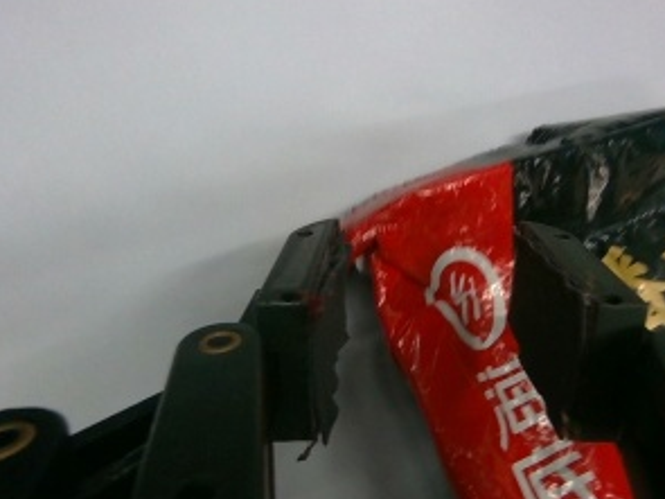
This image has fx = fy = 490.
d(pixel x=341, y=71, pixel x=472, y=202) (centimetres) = 8.0
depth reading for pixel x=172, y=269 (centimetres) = 13.2
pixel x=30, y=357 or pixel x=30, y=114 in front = pixel x=30, y=357
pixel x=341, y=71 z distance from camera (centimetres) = 16.5
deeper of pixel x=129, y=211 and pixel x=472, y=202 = pixel x=129, y=211
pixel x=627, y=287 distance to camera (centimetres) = 7.2
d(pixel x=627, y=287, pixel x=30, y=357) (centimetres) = 12.7
